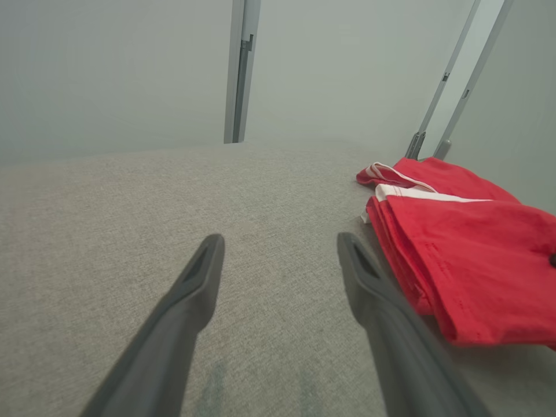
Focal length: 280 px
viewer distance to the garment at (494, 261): 19.7 centimetres
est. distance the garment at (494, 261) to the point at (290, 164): 26.2 centimetres
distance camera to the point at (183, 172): 32.3 centimetres
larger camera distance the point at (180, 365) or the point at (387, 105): The point at (387, 105)
